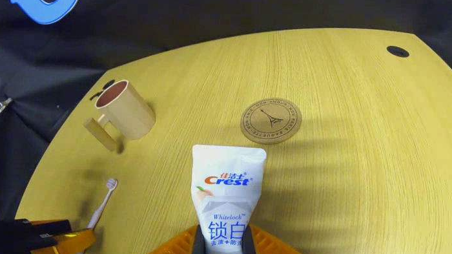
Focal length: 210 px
Straight-line distance, the round cork coaster at [270, 121] to the white toothpaste tube at [227, 166]: 21.0 cm.
The span of the round cork coaster at [270, 121] from edge to edge is 9.6 cm.
By my estimate, the beige cup at [124, 108] is 34.0 cm from the camera.
